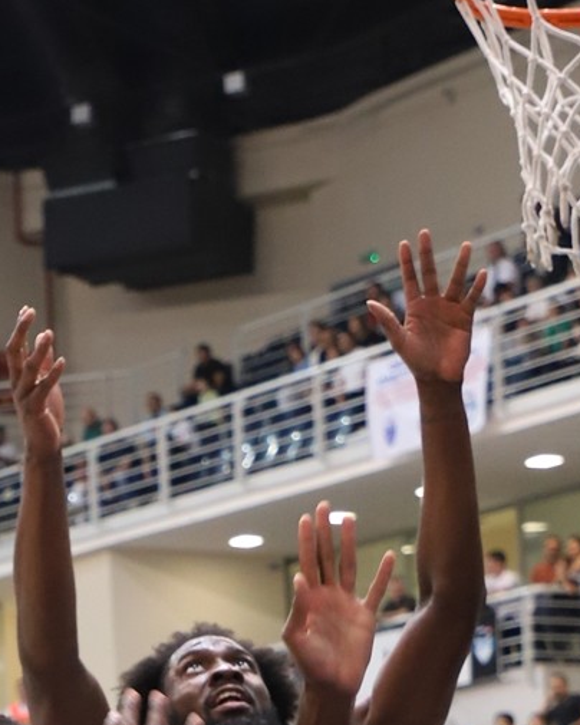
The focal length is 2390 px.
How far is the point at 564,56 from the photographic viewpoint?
758 centimetres

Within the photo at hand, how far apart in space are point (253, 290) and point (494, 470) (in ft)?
21.4

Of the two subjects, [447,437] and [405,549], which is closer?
[447,437]

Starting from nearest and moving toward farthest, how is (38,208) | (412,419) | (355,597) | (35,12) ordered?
(355,597) → (412,419) → (35,12) → (38,208)

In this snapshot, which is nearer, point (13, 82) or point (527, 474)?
point (527, 474)

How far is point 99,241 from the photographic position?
28.5 meters

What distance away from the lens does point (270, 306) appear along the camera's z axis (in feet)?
96.7

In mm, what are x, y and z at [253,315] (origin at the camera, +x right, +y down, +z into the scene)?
(-452, -581, 29589)

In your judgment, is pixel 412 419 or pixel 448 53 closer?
pixel 412 419

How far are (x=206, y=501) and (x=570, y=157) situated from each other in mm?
18195

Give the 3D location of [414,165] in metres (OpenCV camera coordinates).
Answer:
(1.43, -2.26, 27.91)

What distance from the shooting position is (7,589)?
93.8 ft

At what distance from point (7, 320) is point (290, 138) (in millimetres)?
4681

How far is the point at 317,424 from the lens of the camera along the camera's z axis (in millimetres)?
23675

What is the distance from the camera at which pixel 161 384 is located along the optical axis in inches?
1185

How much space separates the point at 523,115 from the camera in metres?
7.79

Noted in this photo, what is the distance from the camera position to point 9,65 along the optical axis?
28363mm

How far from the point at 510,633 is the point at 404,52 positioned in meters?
8.06

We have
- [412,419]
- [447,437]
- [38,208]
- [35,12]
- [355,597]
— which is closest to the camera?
[355,597]

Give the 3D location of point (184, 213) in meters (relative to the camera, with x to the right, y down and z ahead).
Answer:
(-1.24, -1.75, 28.25)

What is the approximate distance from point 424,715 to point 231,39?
23.5 metres

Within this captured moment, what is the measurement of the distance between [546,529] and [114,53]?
7554mm

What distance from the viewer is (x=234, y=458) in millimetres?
24958
